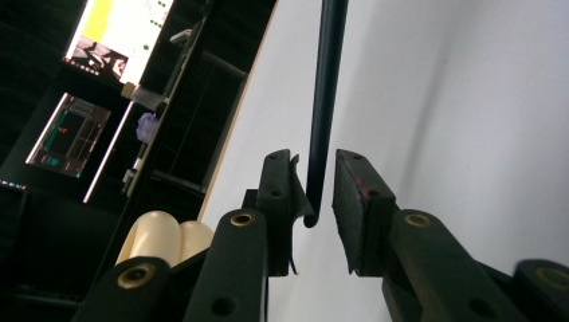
Would pixel (71, 73) be more than 77 inches from the camera in this shot? Return a boolean.
false

Would pixel (368, 125) be more than 19 inches from the camera in this shot? Return a boolean.
false

Would pixel (379, 20) be more than 4 inches from the camera in this shot? Return a boolean.
true

Would pixel (344, 51) be more than 20 inches from the camera in this shot? Return a boolean.
false

